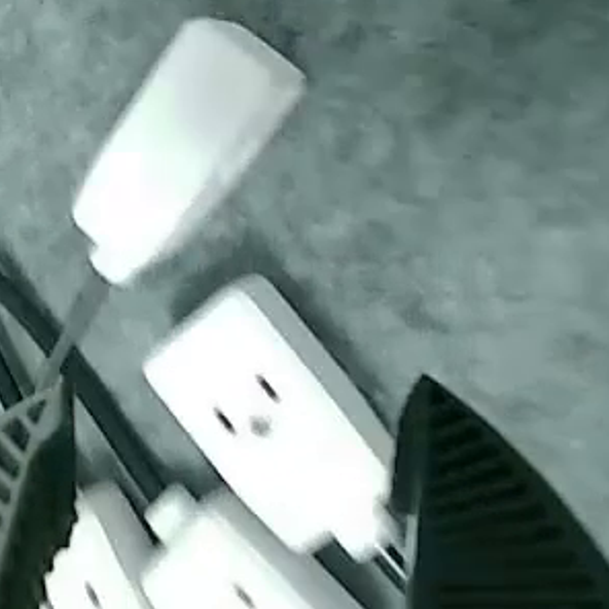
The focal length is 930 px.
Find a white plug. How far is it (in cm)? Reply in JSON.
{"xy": [186, 145], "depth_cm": 19.3}
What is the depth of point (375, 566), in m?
0.199
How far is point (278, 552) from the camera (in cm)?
19.4
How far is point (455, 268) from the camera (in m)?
0.191
